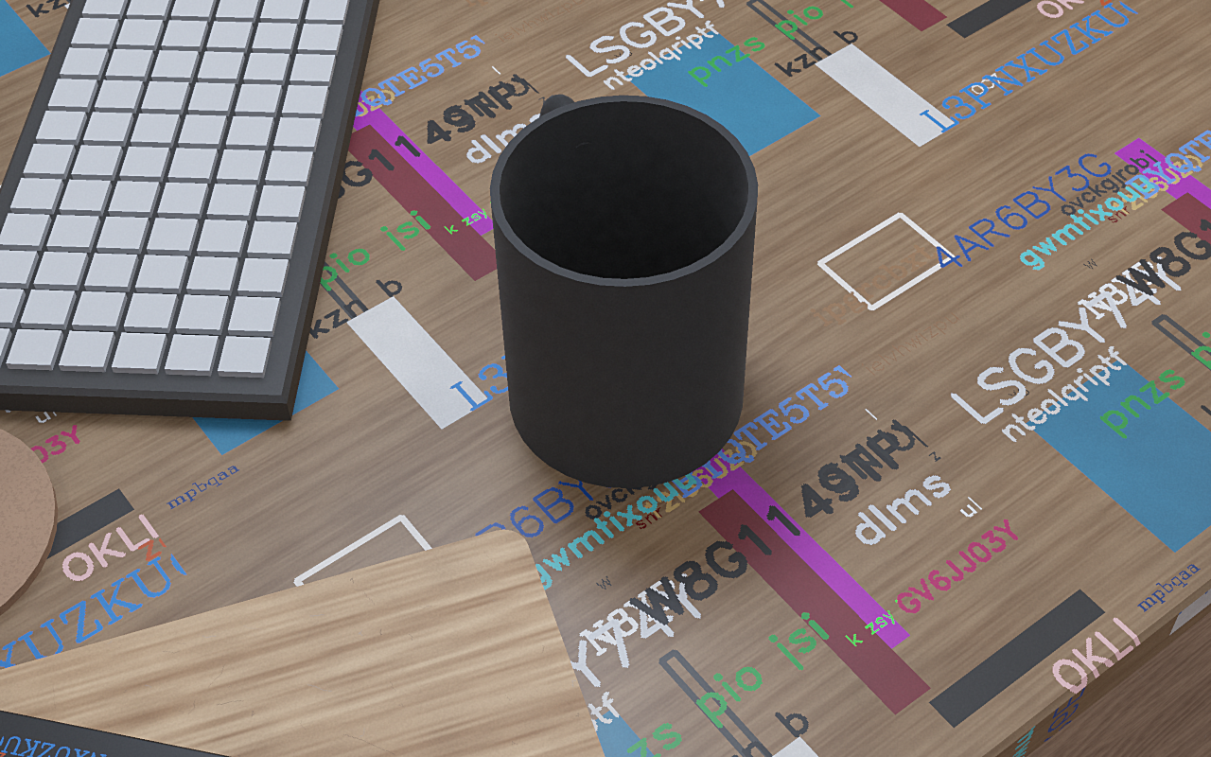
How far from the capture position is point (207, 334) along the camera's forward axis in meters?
0.647

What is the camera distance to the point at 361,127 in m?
0.734

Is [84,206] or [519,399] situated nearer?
[519,399]

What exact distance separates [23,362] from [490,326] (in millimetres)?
167

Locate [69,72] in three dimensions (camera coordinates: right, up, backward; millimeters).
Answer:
(-219, 125, -732)

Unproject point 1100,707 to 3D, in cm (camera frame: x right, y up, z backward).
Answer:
(43.5, -28.9, -157.3)

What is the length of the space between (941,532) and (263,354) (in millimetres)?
245

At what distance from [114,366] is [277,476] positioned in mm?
72

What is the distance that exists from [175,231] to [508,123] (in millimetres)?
144

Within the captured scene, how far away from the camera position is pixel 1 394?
634 mm

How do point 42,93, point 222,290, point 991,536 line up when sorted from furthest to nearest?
point 42,93 → point 222,290 → point 991,536

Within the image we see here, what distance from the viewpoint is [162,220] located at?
67.8cm

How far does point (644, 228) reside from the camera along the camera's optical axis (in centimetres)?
63.4

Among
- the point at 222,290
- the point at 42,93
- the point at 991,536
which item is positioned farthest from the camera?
the point at 42,93

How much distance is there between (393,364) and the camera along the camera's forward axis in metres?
0.654

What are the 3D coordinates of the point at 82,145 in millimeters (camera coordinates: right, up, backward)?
(-207, 92, -709)

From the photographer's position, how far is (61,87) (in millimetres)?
726

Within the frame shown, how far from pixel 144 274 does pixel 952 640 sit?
0.319 m

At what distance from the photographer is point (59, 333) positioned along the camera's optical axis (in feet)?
2.113

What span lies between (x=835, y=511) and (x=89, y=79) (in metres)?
0.356

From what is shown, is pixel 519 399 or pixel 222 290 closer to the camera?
pixel 519 399

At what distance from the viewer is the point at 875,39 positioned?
2.503ft

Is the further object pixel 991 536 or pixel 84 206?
pixel 84 206
